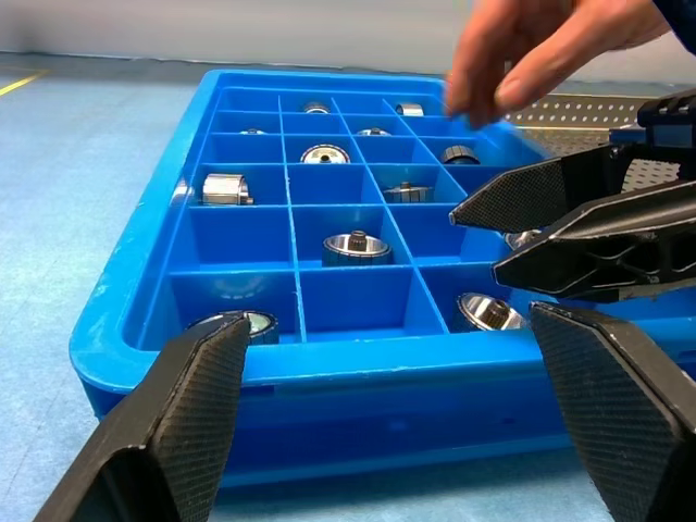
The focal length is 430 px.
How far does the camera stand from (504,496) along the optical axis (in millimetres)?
149

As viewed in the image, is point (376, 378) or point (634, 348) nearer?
point (634, 348)

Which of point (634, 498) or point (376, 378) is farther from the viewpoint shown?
point (376, 378)

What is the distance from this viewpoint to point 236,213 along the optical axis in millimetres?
215

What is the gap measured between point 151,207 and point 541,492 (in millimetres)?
183

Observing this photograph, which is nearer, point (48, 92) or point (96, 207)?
point (96, 207)

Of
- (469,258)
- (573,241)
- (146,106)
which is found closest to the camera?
(573,241)

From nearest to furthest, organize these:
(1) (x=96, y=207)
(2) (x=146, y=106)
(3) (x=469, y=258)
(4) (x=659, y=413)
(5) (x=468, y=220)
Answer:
(4) (x=659, y=413), (5) (x=468, y=220), (3) (x=469, y=258), (1) (x=96, y=207), (2) (x=146, y=106)

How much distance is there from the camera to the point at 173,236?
0.584 ft

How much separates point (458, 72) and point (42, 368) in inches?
9.61

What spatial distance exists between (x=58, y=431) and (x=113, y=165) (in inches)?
9.77

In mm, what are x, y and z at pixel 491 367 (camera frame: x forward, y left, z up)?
(114, -38, -28)

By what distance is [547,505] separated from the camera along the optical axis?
0.147m

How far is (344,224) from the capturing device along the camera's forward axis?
0.746ft

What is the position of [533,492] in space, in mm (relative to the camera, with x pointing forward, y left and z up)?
(151, -66, -82)

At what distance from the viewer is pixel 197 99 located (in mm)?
295

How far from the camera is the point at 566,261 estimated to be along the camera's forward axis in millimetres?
105

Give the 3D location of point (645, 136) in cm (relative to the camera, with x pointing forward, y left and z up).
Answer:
(16.9, -11.9, 5.2)

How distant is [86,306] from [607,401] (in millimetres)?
130

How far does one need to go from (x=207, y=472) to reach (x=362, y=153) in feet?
0.850

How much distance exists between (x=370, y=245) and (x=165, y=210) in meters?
0.096

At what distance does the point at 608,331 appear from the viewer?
0.252ft

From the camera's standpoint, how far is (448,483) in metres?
0.151
